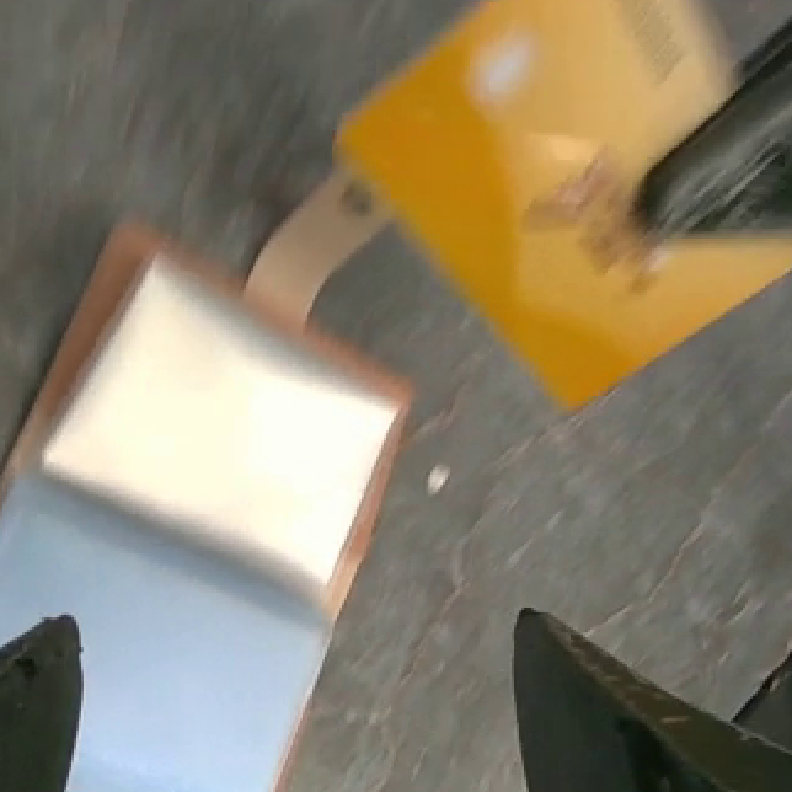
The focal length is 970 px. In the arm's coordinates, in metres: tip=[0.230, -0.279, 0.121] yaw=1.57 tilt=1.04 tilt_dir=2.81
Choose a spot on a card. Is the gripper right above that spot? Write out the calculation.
Card: at (566, 168)
Going straight down, the gripper lands at: (93, 629)
Error right in the picture ≈ 0.042 m
Error up in the picture ≈ 0.078 m
Picture right, in the arm's axes = (cos(yaw), sin(yaw)) = (cos(1.57), sin(1.57)) = (0.001, 1.000)
Picture up, in the arm's axes = (-sin(yaw), cos(yaw)) = (-1.000, 0.001)
Move = error right × picture right + error up × picture up = 0.042 × (0.001, 1.000) + 0.078 × (-1.000, 0.001) = (-0.078, 0.042) m
Target = tip + move = (0.230, -0.279) + (-0.078, 0.042) = (0.152, -0.237) m
Distance to move = √((-0.078)² + 0.042²) = 0.089 m
Lined up (within 0.02 m)? 0.089 ≥ 0.02, so no
